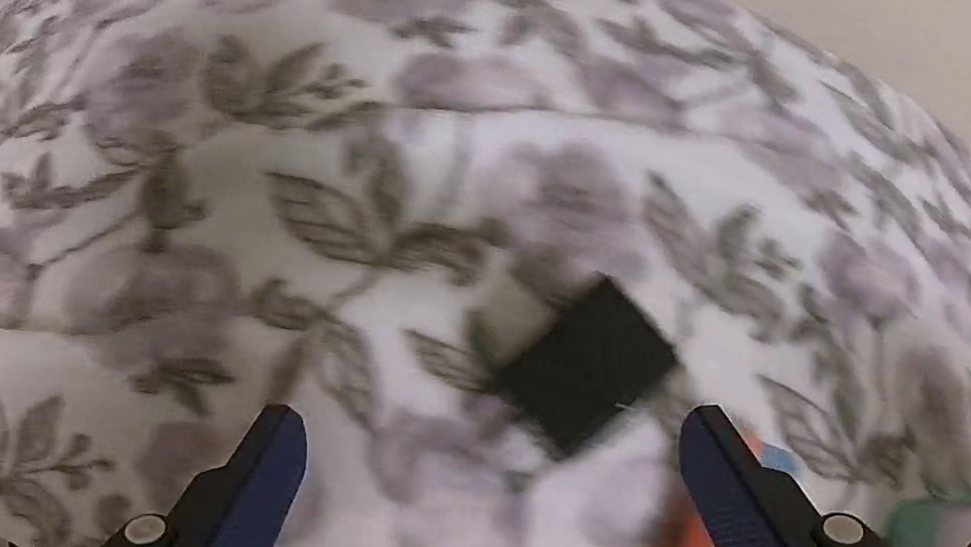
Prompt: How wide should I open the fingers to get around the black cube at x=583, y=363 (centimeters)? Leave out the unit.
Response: 4

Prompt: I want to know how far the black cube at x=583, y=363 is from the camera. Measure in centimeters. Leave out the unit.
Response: 18

